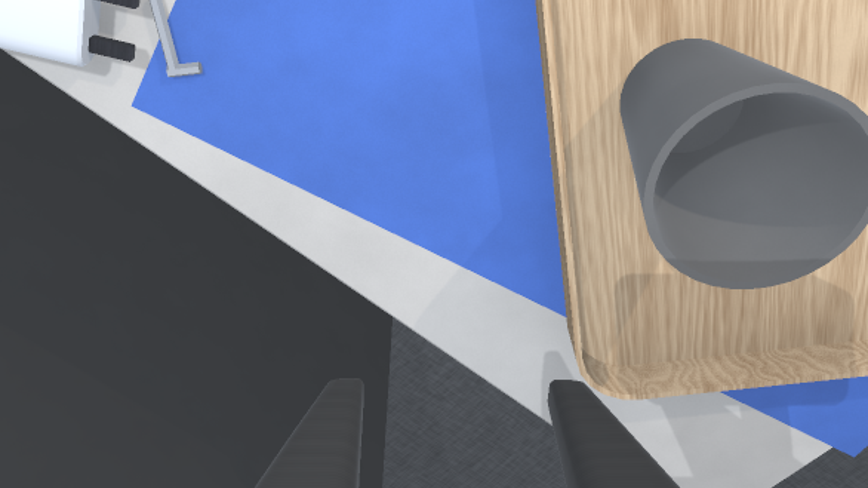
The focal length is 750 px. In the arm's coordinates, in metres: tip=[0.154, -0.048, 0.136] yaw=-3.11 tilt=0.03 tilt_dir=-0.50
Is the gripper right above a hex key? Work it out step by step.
Hex key: at (168, 42)
Going straight down, the gripper lands at: (437, 41)
Error right in the image ≈ -0.108 m
Error up in the image ≈ -0.001 m
Image right, in the arm's axes = (cos(yaw), sin(yaw)) = (cos(-3.11), sin(-3.11)) = (-1.000, -0.032)
Image up, in the arm's axes = (-sin(yaw), cos(yaw)) = (0.032, -1.000)
Move = error right * image right + error up * image up = -0.108 * (-1.000, -0.032) + (-0.001) * (0.032, -1.000) = (0.108, 0.004) m
Target = tip + move = (0.154, -0.048) + (0.108, 0.004) = (0.262, -0.044) m
Length of the move = sqrt(0.108^2 + 0.004^2) = 0.108 m
Lined up (within 0.02 m)? 0.108 >= 0.02, so no
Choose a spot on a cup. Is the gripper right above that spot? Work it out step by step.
Cup: at (742, 165)
Going straight down, the gripper lands at: (437, 41)
Error right in the image ≈ 0.119 m
Error up in the image ≈ -0.039 m
Image right, in the arm's axes = (cos(yaw), sin(yaw)) = (cos(-3.11), sin(-3.11)) = (-1.000, -0.032)
Image up, in the arm's axes = (-sin(yaw), cos(yaw)) = (0.032, -1.000)
Move = error right * image right + error up * image up = 0.119 * (-1.000, -0.032) + (-0.039) * (0.032, -1.000) = (-0.120, 0.035) m
Target = tip + move = (0.154, -0.048) + (-0.120, 0.035) = (0.034, -0.013) m
Length of the move = sqrt((-0.120)^2 + 0.035^2) = 0.125 m
Lined up (within 0.02 m)? 0.125 >= 0.02, so no
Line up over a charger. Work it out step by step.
Charger: at (40, 3)
Going straight down, the gripper lands at: (437, 41)
Error right in the image ≈ -0.150 m
Error up in the image ≈ 0.018 m
Image right, in the arm's axes = (cos(yaw), sin(yaw)) = (cos(-3.11), sin(-3.11)) = (-1.000, -0.032)
Image up, in the arm's axes = (-sin(yaw), cos(yaw)) = (0.032, -1.000)
Move = error right * image right + error up * image up = -0.150 * (-1.000, -0.032) + 0.018 * (0.032, -1.000) = (0.151, -0.013) m
Target = tip + move = (0.154, -0.048) + (0.151, -0.013) = (0.305, -0.061) m
Length of the move = sqrt(0.151^2 + (-0.013)^2) = 0.152 m
Lined up before the move (within 0.02 m)? 0.152 >= 0.02, so no
